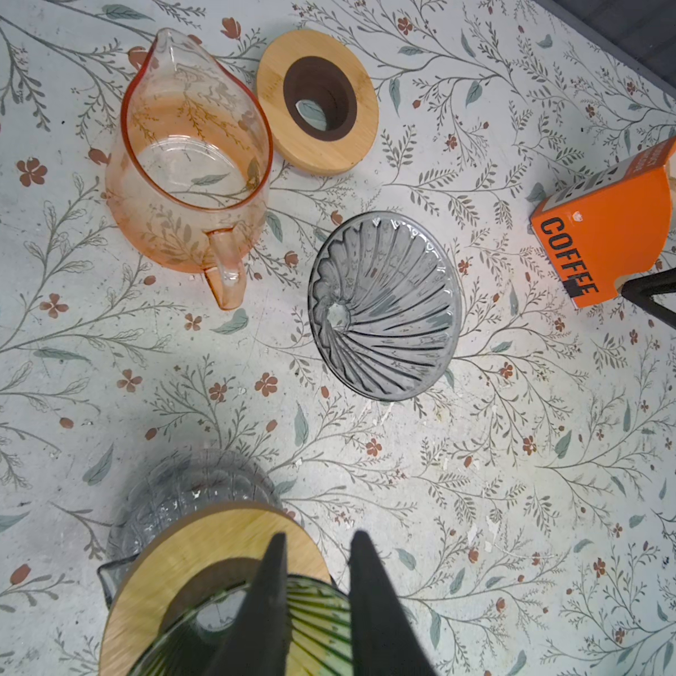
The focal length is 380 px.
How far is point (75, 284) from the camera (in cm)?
24.4
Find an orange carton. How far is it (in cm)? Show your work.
Position in the image: (601, 226)
Edges: (603, 170), (651, 267)
Apparent span = √((651 - 603)² + (267 - 170)²) = 108 px
Real span ≈ 9.3 cm
Distance from the camera = focal length × real span / apparent span = 380 × 9.3 / 108 = 32.7 cm
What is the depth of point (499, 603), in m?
0.360
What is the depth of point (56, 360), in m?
0.238
